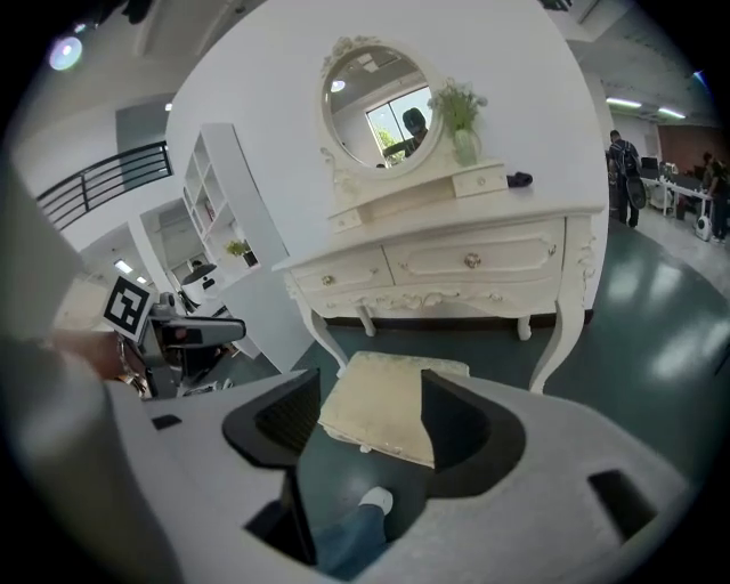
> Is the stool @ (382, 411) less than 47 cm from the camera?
yes
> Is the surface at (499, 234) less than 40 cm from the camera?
yes
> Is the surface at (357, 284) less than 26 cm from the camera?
no
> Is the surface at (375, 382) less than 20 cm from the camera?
no
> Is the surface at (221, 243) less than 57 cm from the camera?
no
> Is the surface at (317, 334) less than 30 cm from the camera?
no
